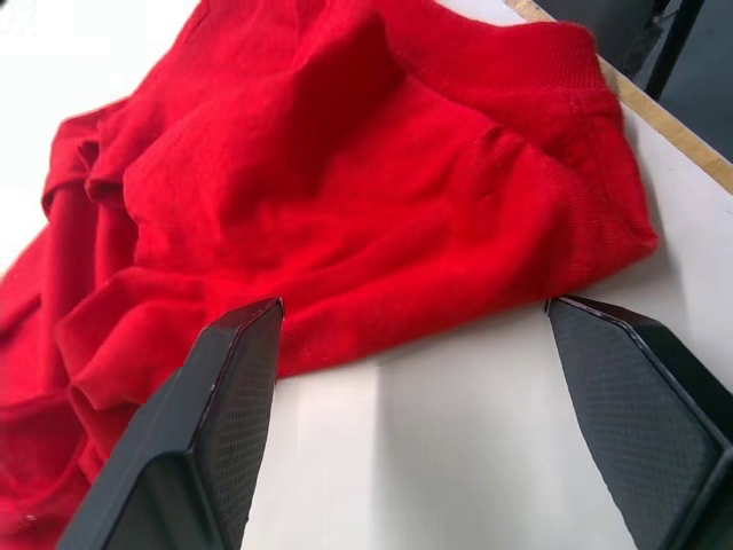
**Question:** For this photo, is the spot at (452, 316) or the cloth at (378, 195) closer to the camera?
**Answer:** Pretty sure it's the spot at (452, 316).

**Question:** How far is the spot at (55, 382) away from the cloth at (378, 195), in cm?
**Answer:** Roughly 13.6 cm.

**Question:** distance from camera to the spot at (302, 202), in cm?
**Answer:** It's roughly 13.6 cm from the lens.

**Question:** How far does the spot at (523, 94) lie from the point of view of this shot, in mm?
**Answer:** About 112 mm.

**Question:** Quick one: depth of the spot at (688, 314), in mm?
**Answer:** Estimated at 99 mm.

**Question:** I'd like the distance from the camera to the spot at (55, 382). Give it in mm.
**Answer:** Looks like 161 mm.

